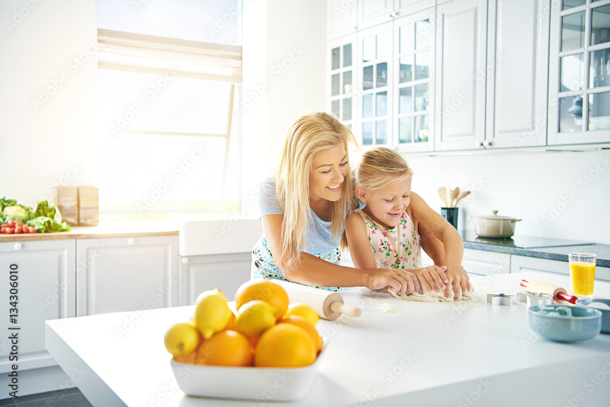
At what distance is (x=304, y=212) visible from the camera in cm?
142

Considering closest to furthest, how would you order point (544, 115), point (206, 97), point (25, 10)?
point (544, 115) → point (25, 10) → point (206, 97)

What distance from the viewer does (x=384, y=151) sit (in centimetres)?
159

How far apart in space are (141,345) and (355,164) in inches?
38.6

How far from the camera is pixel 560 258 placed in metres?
2.15

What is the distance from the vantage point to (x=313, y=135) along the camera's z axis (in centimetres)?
143

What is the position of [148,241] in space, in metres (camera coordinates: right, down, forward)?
(-0.97, 0.24, 3.00)

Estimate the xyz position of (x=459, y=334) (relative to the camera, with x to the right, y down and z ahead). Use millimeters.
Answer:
(310, 264, 978)

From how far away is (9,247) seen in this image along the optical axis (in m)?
2.61

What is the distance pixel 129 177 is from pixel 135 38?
4.83 m

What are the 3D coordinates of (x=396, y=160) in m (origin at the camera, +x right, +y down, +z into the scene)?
(0.29, -0.14, 1.56)

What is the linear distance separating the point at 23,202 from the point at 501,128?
2.96 m

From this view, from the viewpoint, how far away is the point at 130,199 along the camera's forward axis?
40.2ft

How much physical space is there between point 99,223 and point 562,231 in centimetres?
297

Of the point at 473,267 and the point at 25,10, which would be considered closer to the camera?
the point at 473,267

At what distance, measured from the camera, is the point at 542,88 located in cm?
236

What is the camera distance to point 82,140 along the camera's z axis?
3373 millimetres

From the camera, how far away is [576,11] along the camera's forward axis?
7.30 ft

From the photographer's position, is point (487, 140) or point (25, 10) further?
point (25, 10)

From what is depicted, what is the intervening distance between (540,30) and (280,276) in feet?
5.92

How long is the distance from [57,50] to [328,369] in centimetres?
329

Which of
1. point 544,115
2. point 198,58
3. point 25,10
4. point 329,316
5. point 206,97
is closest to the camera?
point 329,316

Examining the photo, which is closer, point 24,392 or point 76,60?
point 24,392
